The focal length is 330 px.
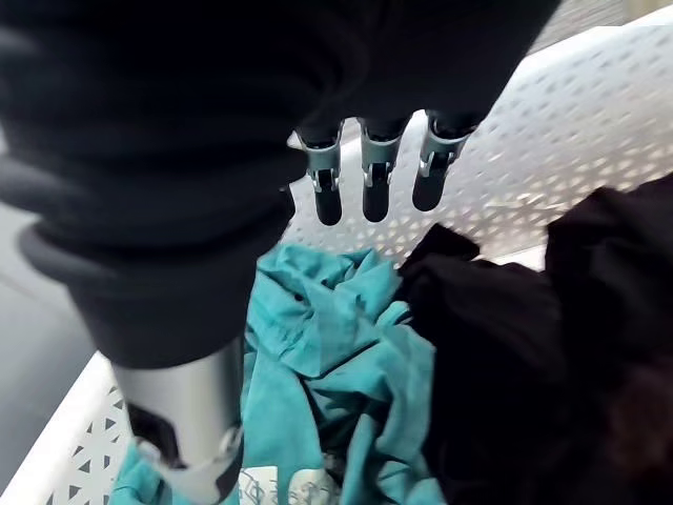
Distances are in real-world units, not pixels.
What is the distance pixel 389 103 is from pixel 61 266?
74 millimetres

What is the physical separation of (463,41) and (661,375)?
10.6 centimetres

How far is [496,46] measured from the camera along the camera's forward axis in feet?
0.219

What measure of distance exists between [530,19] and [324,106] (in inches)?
1.61

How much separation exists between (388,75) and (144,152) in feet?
0.170

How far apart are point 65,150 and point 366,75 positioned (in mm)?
54

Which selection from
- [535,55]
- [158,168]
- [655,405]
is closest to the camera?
[158,168]

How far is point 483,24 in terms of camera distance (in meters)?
0.060

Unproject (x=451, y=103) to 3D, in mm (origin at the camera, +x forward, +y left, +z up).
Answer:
(82, -32, 41)

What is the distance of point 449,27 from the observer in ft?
0.199

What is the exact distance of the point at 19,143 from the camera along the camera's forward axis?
0.135ft

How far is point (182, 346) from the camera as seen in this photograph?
0.184 ft

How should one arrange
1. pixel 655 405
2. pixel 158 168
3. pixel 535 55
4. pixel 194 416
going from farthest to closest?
pixel 535 55, pixel 655 405, pixel 194 416, pixel 158 168

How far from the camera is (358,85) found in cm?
6.9

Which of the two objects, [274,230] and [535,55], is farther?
[535,55]

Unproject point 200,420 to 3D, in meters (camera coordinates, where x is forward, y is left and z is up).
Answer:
(0.066, 0.024, -0.030)

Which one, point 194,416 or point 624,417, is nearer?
point 194,416

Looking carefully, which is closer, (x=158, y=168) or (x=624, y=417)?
(x=158, y=168)

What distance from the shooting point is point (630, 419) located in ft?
0.310

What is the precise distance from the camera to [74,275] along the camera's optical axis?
0.047 meters

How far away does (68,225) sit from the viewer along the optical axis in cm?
4.5

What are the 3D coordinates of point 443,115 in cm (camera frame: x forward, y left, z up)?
(9.1, -3.3, 4.2)

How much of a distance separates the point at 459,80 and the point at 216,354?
7.7cm
